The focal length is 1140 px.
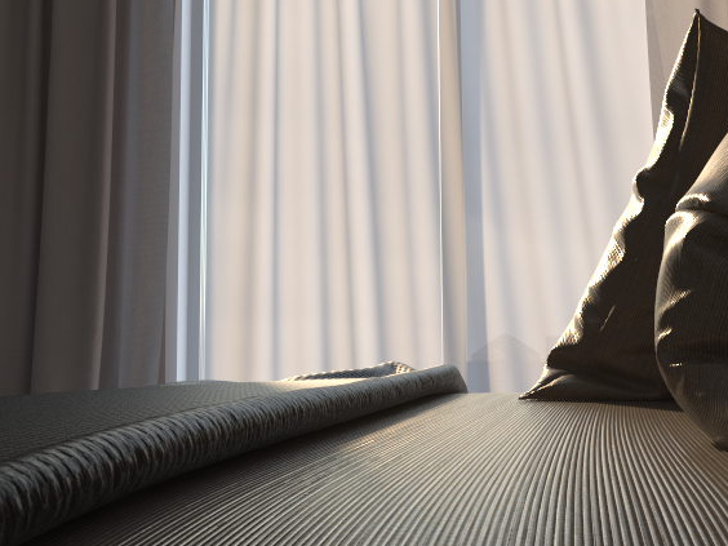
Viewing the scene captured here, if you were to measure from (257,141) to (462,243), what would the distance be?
0.70m

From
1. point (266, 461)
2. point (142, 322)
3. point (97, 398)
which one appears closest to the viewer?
point (266, 461)

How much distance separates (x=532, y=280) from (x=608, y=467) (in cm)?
281

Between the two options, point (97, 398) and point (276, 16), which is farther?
point (276, 16)

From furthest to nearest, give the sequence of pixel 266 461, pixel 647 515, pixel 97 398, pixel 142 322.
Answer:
pixel 142 322, pixel 97 398, pixel 266 461, pixel 647 515

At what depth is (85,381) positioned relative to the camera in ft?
10.6

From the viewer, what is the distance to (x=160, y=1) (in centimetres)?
343

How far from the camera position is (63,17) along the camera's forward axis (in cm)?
338

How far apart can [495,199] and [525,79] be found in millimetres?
385

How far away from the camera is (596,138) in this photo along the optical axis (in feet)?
11.2

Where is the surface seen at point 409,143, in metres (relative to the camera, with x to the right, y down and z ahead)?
(0.14, -0.40, 3.45)

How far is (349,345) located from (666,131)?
2254 mm

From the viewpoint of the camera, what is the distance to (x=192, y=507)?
49 centimetres

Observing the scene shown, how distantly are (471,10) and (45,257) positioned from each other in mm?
1468

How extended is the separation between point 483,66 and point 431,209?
467mm

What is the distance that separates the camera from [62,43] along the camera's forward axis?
3373mm

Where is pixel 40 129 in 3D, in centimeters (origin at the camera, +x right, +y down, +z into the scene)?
(-96, -43, 340)

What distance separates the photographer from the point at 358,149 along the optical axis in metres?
3.48

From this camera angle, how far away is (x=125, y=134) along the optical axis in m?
3.44

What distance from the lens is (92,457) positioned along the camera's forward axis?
17.4 inches

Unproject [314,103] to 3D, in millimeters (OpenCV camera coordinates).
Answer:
(-150, -515, 3435)

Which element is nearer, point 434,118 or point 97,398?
point 97,398

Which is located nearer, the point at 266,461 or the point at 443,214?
the point at 266,461
